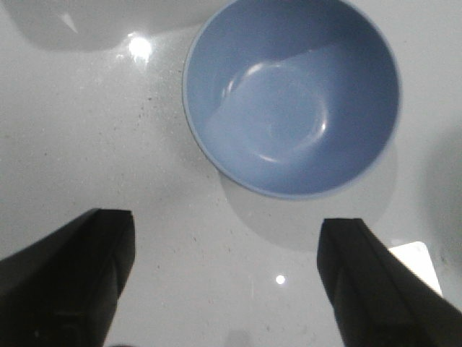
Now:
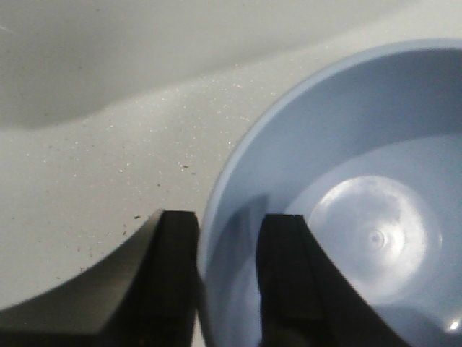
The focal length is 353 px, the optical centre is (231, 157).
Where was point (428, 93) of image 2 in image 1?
[299, 24]
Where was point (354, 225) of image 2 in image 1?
[272, 107]
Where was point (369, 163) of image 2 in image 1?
[280, 73]
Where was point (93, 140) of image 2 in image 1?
[126, 60]
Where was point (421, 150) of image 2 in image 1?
[305, 63]
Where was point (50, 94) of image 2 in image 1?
[103, 34]
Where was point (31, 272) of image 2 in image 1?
[83, 134]
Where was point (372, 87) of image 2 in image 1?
[272, 18]
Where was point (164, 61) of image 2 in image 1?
[169, 20]
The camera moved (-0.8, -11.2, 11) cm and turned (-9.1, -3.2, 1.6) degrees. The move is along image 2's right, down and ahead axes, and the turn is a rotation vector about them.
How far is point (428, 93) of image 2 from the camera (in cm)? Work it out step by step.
In image 1: (299, 24)
Lens distortion: small
Without the rotation = (299, 24) rotated by (9.1, 3.2, -1.6) degrees = (321, -49)
Shift in y = -49 - 93 = -142 px
Pixels from centre = -49 - 157 = -206 px
Depth = (focal length * move down - pixels from centre * move ahead) / shift = (353 * (-11.2) - (-206) * 11) / (-142) = (-3953.6 - (-2266)) / (-142) = -1687.6 / (-142) = 11.9 cm
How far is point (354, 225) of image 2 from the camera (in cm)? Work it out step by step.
In image 1: (272, 107)
Lens distortion: small
Without the rotation = (272, 107) rotated by (9.1, 3.2, -1.6) degrees = (292, 46)
Shift in y = 46 - 225 = -179 px
Pixels from centre = 46 - 157 = -111 px
Depth = (focal length * move down - pixels from centre * move ahead) / shift = (353 * (-11.2) - (-111) * 11) / (-179) = (-3953.6 - (-1221)) / (-179) = -2732.6 / (-179) = 15.3 cm
